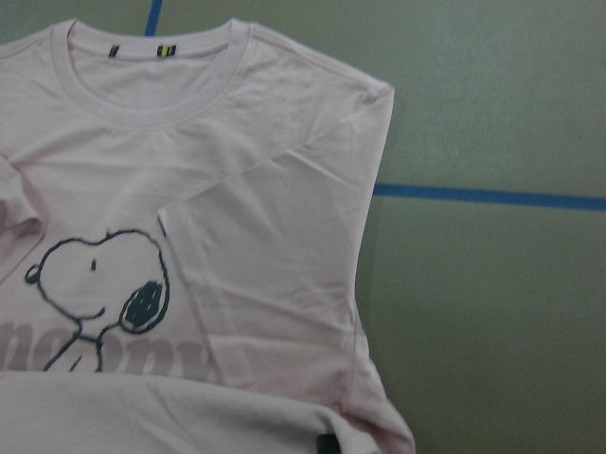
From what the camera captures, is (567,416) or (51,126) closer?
(567,416)

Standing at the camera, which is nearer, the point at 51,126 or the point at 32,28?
the point at 51,126

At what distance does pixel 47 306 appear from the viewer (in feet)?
1.082

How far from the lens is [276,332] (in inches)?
12.19

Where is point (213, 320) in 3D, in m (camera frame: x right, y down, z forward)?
(-0.065, 0.068, 0.314)

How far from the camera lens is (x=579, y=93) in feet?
1.114

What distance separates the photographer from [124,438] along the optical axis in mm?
280

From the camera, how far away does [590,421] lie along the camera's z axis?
275 millimetres

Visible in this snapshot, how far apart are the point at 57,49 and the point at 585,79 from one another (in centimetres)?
45.6

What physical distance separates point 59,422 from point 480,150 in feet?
1.161

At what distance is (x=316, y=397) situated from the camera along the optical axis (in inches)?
11.63

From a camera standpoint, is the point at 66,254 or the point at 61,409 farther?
the point at 66,254

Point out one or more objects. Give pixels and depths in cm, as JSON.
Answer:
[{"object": "raised hem", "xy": [189, 416], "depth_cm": 27.5}]

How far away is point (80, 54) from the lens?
39.9 centimetres

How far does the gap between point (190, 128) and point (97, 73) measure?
0.111 metres

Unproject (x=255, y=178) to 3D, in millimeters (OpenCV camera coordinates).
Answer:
(-38, -37, 342)

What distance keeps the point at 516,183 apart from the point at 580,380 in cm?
14.0

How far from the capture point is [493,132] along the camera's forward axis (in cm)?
33.7
